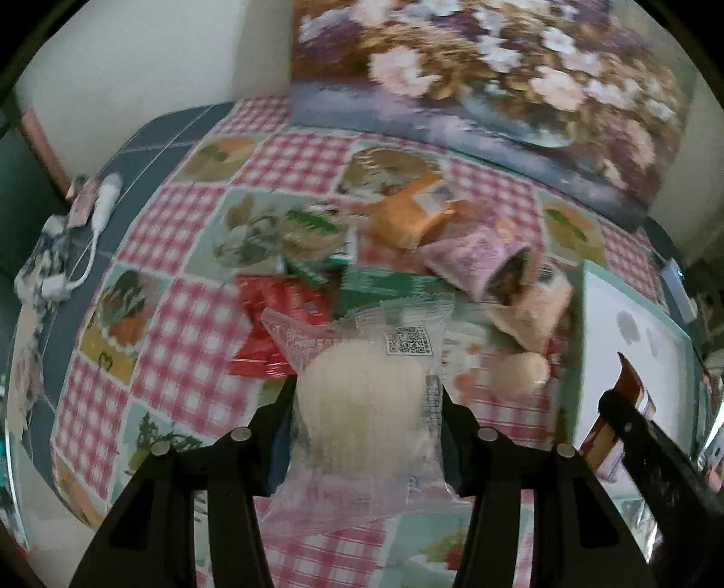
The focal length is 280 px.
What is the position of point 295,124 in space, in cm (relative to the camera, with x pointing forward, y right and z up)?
(33.2, -9.6, 27.2)

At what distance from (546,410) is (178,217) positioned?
42.4 centimetres

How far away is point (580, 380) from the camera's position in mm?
168

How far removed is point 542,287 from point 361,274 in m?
0.149

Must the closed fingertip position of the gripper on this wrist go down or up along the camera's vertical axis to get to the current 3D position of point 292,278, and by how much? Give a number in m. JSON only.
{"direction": "up", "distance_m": 0.057}

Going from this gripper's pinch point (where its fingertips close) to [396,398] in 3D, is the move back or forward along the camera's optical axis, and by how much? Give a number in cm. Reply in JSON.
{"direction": "back", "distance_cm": 4.1}

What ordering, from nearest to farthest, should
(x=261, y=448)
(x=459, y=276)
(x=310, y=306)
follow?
(x=261, y=448), (x=310, y=306), (x=459, y=276)

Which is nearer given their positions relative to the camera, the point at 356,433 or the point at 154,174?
the point at 356,433

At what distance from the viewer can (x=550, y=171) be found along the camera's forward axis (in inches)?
11.17

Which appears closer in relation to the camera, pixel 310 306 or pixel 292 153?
pixel 310 306

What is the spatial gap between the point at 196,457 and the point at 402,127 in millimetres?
390

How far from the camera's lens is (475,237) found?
208 mm

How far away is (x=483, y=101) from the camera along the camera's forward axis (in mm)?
246

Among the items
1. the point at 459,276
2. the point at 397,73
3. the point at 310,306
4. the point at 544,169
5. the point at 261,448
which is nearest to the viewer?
the point at 261,448

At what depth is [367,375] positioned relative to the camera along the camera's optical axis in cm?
9.1

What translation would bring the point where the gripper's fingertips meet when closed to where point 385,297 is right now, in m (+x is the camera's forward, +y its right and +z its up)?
(0.067, 0.018, 0.044)

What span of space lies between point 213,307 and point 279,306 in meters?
0.084

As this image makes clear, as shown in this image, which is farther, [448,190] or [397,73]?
[397,73]

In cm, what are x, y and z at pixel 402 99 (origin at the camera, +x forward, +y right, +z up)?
(27.5, 5.3, 26.7)

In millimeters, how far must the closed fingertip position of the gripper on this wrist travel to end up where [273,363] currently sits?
69

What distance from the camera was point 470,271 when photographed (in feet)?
0.674

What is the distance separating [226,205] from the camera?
10.43 inches

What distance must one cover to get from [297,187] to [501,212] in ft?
0.751

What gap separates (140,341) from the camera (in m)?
0.201

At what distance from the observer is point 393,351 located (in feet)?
0.310

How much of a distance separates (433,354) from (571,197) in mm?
393

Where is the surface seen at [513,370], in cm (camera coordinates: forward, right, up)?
(17.8, 11.2, -4.4)
